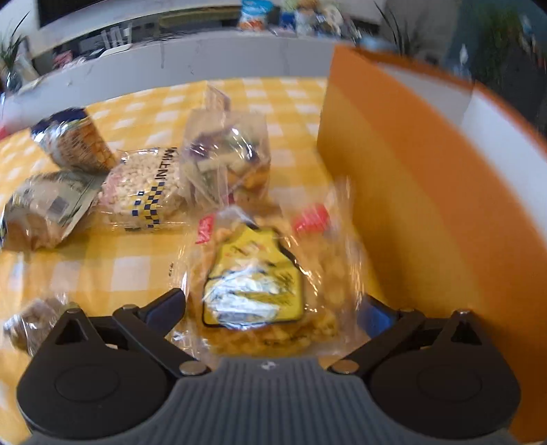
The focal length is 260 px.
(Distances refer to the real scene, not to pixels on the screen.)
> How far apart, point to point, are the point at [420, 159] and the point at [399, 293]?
8.3 cm
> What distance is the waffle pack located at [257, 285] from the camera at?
9.6 cm
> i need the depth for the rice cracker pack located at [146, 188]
18.0 cm
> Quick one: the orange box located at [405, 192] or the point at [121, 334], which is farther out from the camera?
The orange box located at [405, 192]
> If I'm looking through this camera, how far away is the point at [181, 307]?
10.8 cm
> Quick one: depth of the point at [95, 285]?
14.7 cm
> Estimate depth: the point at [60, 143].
15.1 cm
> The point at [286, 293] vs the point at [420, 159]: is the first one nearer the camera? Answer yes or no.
Yes
